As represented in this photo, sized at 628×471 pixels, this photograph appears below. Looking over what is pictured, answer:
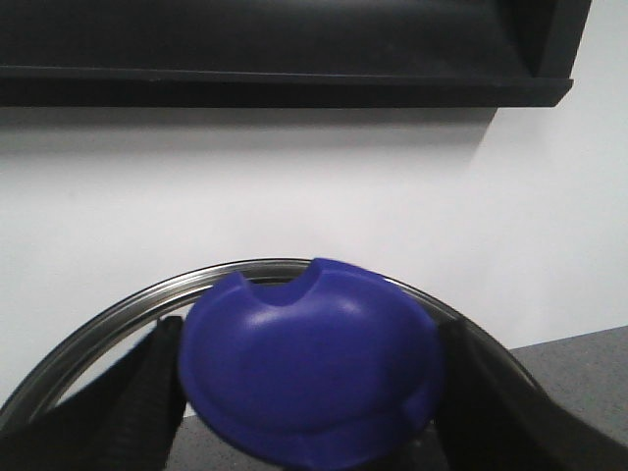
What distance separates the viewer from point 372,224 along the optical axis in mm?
460

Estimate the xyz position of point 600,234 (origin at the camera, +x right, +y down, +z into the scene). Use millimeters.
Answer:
(329, 21, 564)

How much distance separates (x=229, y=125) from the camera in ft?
1.245

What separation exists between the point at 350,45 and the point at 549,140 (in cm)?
27.1

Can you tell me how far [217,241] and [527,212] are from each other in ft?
1.082

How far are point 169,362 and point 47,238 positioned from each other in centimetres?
31.3

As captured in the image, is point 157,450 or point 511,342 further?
point 511,342

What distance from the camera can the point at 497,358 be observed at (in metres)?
0.093

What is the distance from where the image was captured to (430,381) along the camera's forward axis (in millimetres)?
105

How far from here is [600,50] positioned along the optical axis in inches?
18.74

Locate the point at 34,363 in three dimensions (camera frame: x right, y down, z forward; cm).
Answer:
(-22.5, 11.9, 39.4)

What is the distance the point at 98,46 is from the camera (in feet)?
0.911

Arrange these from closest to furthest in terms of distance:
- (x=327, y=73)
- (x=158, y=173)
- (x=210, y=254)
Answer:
1. (x=327, y=73)
2. (x=158, y=173)
3. (x=210, y=254)

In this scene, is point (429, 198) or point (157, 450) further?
point (429, 198)

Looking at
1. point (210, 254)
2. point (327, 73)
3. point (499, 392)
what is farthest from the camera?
point (210, 254)

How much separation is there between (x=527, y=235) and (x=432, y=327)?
46.6cm

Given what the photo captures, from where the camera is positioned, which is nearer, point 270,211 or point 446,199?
point 270,211

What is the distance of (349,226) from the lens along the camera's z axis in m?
0.452

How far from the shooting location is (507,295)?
54.3 cm

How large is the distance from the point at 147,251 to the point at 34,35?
0.179 m

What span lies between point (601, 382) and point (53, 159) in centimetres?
57.5

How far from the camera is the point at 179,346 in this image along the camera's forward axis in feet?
0.332

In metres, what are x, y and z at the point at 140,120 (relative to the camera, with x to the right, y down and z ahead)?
(-0.127, -0.070, 0.355)
